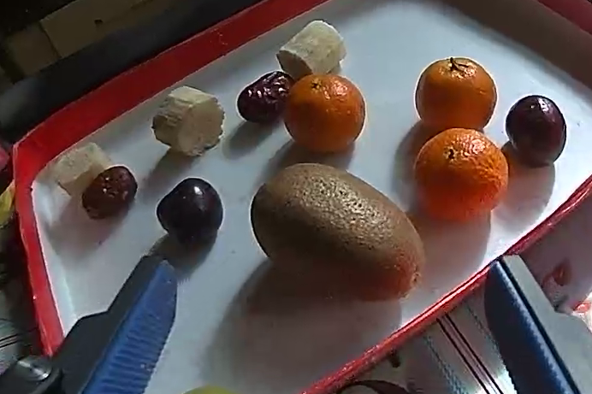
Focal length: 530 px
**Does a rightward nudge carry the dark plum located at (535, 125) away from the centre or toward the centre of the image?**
away from the centre

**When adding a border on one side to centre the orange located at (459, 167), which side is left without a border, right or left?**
left

